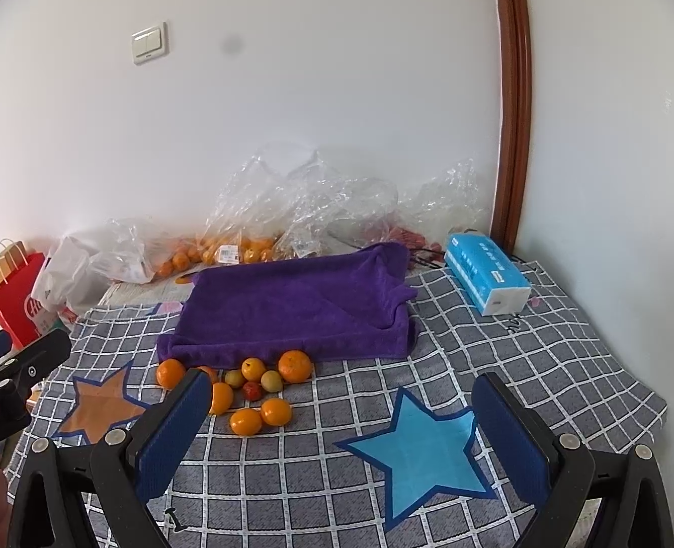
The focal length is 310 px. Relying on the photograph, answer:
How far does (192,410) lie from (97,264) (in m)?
0.572

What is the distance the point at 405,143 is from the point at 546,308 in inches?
17.39

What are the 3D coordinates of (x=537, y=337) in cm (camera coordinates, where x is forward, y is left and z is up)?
(38.3, -29.7, -9.2)

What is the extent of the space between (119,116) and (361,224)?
0.615 metres

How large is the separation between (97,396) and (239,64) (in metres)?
0.651

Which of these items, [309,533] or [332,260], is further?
[332,260]

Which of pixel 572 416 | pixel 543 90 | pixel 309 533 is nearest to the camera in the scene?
pixel 309 533

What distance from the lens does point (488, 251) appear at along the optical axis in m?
0.479

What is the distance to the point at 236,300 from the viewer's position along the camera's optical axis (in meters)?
0.514

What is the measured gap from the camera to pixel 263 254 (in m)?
0.606

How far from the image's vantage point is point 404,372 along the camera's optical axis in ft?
1.226

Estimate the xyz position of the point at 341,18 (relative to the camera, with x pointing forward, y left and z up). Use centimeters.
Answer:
(47.3, -0.7, 51.9)

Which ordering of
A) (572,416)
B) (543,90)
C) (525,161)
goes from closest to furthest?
(572,416) → (543,90) → (525,161)

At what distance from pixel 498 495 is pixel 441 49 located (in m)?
0.766

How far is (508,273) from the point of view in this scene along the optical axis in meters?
0.432

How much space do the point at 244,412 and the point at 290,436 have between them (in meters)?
0.057

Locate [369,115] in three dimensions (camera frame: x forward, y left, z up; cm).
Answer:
(58.9, -6.8, 33.3)

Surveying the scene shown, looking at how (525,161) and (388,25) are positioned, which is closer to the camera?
(388,25)

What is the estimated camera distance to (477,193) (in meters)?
0.573

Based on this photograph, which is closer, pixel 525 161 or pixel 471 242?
pixel 471 242

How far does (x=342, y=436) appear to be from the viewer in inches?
11.86

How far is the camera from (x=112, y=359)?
15.87 inches

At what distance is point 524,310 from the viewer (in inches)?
17.68
